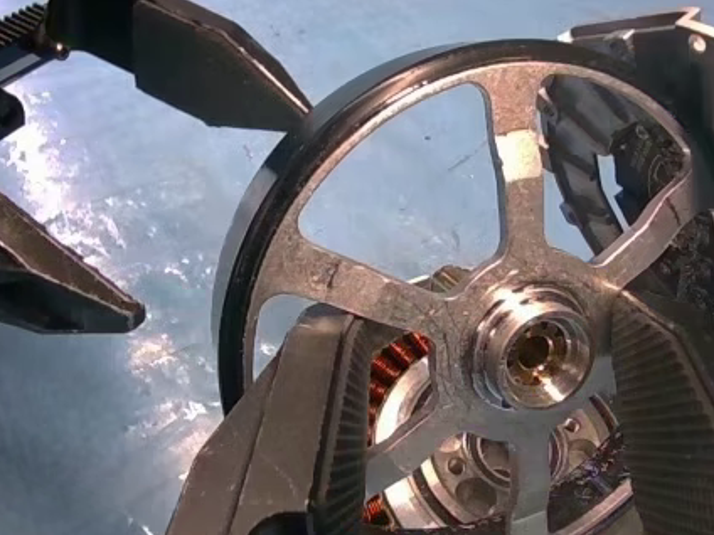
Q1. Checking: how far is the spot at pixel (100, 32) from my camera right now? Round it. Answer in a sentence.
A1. The spot at pixel (100, 32) sits about 18 centimeters away.

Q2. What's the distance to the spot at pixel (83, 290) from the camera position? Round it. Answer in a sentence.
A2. The spot at pixel (83, 290) sits about 12 centimeters away.

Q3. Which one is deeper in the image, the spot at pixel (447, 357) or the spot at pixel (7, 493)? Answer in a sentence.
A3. I'd go with the spot at pixel (7, 493).

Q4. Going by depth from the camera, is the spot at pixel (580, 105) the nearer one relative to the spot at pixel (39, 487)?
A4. Yes.

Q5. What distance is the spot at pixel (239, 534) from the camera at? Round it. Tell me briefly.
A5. 6 centimeters or so.

